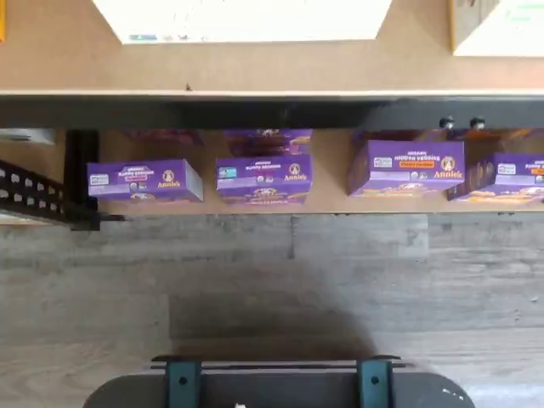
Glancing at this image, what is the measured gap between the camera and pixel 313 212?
3.070ft

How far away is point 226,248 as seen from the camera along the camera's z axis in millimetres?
999

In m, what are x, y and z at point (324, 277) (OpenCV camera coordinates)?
(0.087, 0.124, 0.991)

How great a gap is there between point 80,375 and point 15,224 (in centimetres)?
31.6

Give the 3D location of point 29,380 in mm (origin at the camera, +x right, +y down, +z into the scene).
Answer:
(-473, 316, 977)

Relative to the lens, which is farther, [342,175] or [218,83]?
[342,175]

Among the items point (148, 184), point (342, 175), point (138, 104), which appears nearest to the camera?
point (138, 104)

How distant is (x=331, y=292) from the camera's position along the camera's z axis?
3.241 ft

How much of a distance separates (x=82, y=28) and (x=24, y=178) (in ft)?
1.531

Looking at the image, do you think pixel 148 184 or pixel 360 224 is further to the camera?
pixel 360 224

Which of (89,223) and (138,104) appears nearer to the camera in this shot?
(138,104)

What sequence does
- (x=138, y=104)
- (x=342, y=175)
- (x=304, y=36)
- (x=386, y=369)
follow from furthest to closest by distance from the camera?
(x=342, y=175)
(x=386, y=369)
(x=138, y=104)
(x=304, y=36)

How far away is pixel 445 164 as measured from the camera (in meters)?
0.738

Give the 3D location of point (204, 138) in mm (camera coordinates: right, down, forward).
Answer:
(-137, -138, 939)

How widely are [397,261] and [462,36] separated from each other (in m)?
0.757

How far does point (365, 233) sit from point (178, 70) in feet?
2.477

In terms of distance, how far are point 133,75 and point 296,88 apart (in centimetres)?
9.1

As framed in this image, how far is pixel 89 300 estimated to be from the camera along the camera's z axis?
99.0cm

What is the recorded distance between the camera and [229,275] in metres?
0.993

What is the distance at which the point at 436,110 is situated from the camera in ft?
1.041

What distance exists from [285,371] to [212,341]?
0.348 m

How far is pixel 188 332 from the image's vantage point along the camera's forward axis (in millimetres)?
981

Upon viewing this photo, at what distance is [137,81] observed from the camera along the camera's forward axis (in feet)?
0.945
